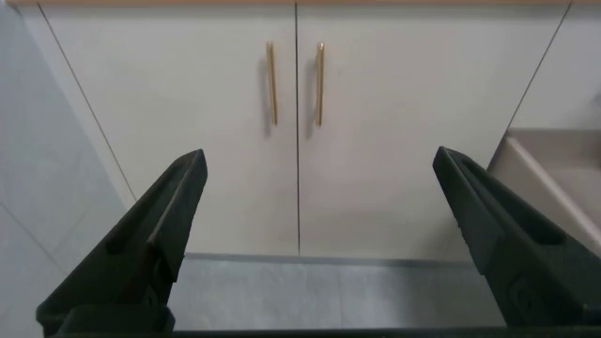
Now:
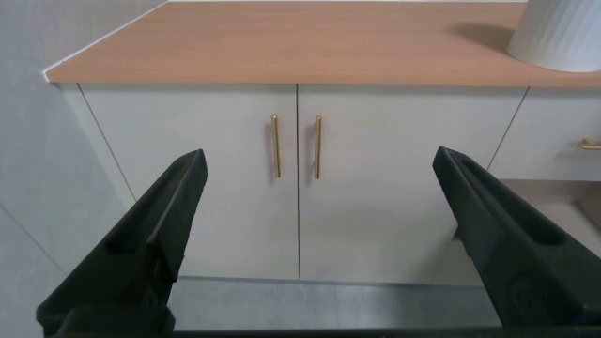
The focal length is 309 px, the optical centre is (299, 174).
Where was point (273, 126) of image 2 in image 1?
[269, 59]
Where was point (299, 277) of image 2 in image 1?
[298, 253]
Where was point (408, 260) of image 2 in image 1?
[419, 232]
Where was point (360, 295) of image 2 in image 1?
[365, 275]
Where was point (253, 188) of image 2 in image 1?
[246, 142]
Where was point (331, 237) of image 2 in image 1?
[335, 203]
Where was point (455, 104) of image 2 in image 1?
[480, 29]
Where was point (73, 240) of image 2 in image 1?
[38, 195]
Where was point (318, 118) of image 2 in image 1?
[321, 48]
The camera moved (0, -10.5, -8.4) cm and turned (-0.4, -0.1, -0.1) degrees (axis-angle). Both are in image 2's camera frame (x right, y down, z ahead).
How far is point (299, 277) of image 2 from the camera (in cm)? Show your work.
In image 1: (298, 253)
Lens distortion: small
Corrected for the turn = (298, 253) rotated by (0.4, 0.1, 0.1) degrees = (298, 251)
Disparity in y = 251 - 277 = -26 px
Pixels from centre = 251 - 174 = 77 px
Depth = (focal length * move down - pixels from centre * move ahead) / disparity = (309 * (-10.5) - 77 * (-8.4)) / (-26) = (-3244.5 - (-646.8)) / (-26) = -2597.7 / (-26) = 99.9 cm
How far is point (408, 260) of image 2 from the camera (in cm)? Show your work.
In image 1: (419, 232)
Lens distortion: small
Corrected for the turn = (419, 232) rotated by (0.4, 0.1, 0.1) degrees = (419, 230)
Disparity in y = 230 - 260 = -30 px
Pixels from centre = 230 - 174 = 56 px
Depth = (focal length * move down - pixels from centre * move ahead) / disparity = (309 * (-10.5) - 56 * (-8.4)) / (-30) = (-3244.5 - (-470.4)) / (-30) = -2774.1 / (-30) = 92.5 cm
